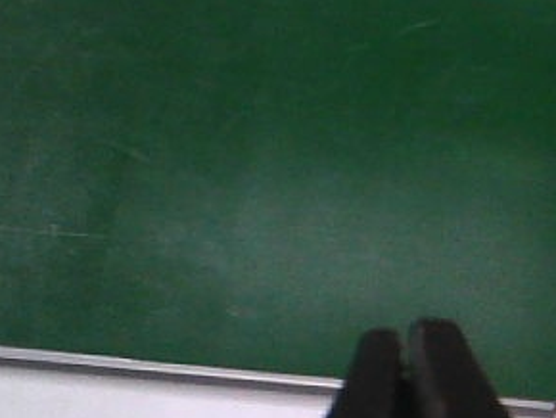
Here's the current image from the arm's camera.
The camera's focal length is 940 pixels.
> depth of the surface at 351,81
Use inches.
11.8in
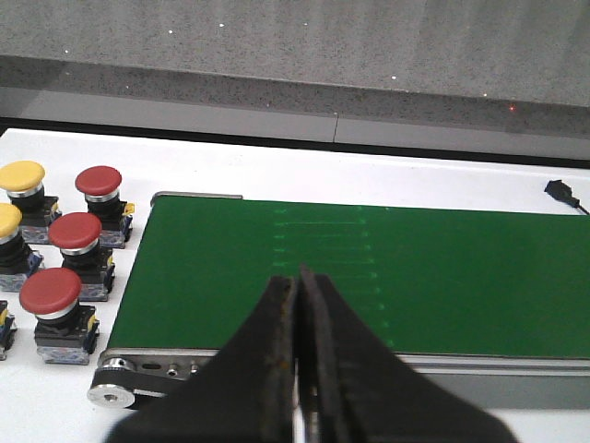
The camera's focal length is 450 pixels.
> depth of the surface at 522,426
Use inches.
13.6in
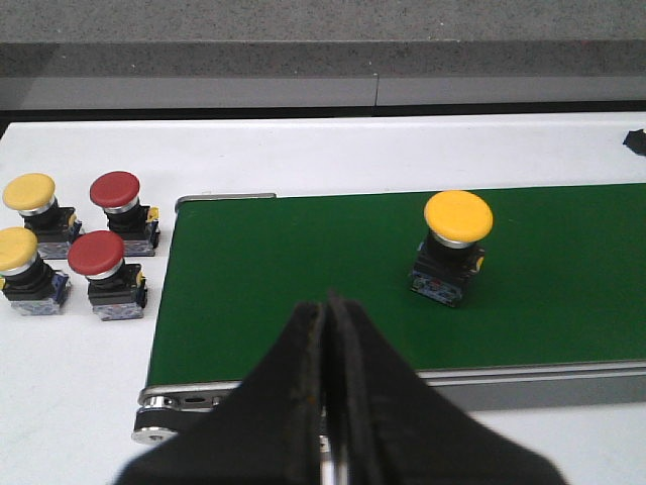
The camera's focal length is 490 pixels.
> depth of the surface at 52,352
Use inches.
14.9in
